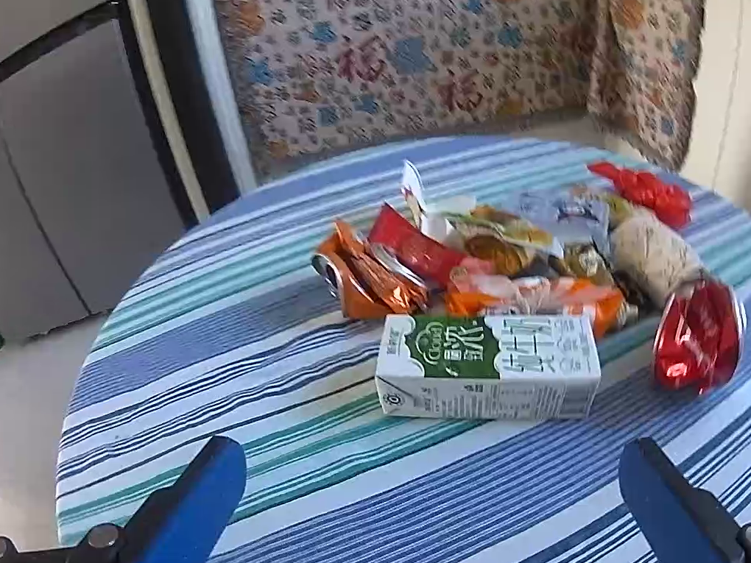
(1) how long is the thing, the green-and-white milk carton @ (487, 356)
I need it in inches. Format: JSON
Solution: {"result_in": 4.6}
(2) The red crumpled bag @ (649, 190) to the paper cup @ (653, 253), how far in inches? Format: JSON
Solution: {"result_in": 4.6}
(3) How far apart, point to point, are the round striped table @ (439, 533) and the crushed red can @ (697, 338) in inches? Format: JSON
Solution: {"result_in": 6.9}
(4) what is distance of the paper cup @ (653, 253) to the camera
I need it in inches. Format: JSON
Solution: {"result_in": 11.4}
